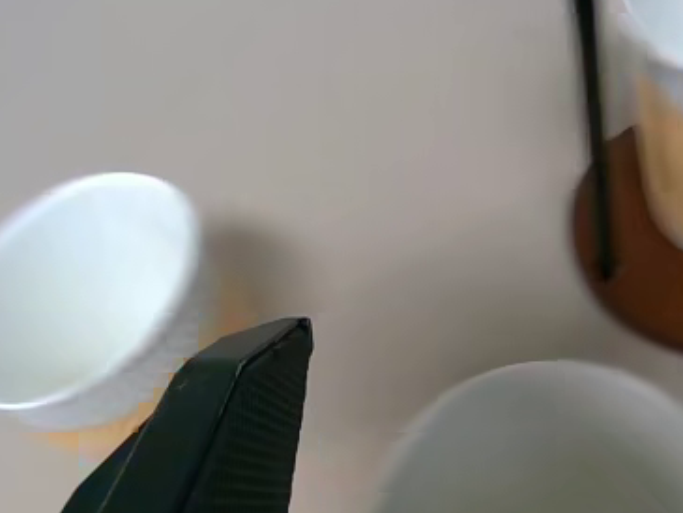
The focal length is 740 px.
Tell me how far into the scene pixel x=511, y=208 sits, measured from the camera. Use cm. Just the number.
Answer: 27.7
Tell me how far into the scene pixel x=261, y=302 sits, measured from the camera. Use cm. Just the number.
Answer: 29.3
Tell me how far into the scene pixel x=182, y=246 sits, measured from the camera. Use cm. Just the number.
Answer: 22.3
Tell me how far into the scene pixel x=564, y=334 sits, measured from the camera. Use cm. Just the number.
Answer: 24.2
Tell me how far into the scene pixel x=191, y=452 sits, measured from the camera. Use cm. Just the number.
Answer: 6.7
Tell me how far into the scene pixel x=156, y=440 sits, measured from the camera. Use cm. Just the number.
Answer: 7.0
